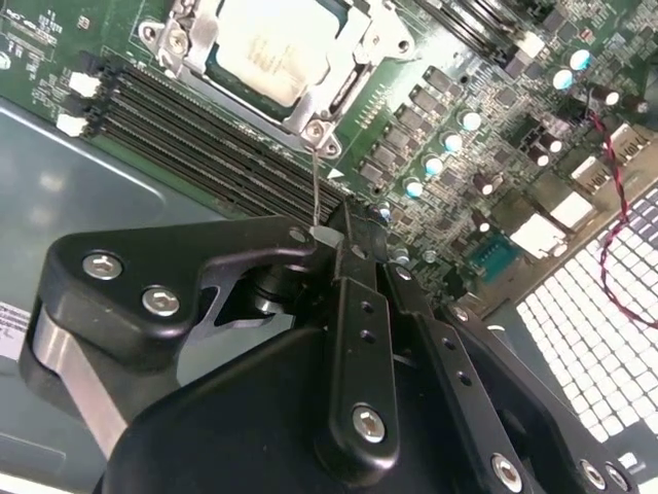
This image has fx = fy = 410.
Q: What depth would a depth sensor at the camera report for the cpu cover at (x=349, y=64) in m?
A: roughly 0.175 m
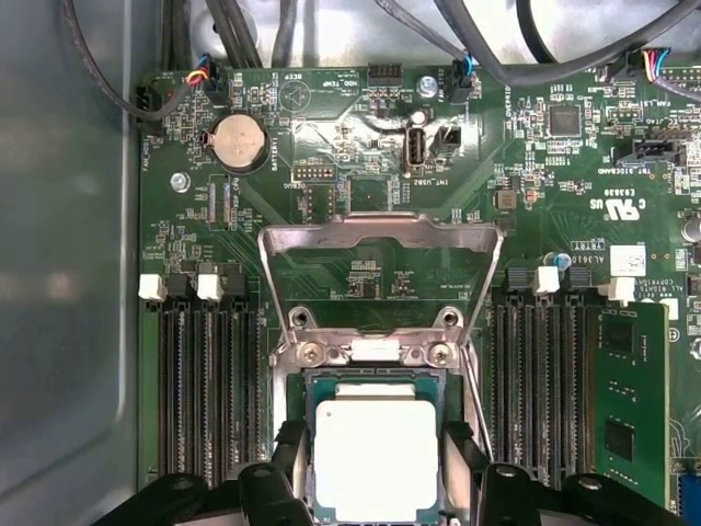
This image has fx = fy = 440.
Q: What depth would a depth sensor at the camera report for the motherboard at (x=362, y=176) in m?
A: roughly 0.164 m
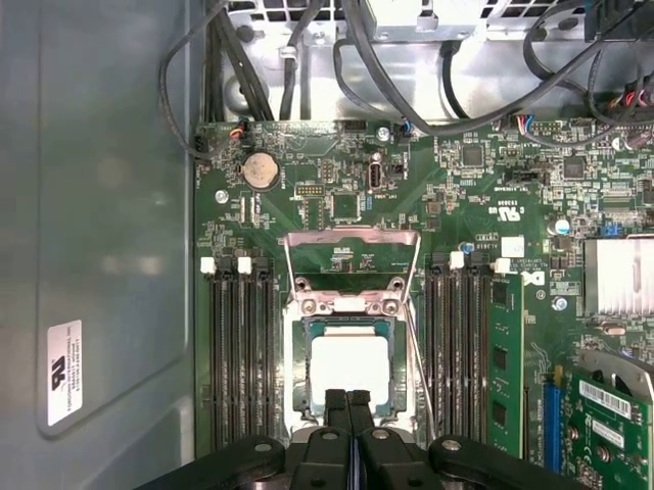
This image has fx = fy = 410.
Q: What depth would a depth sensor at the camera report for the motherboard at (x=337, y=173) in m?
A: roughly 0.236 m
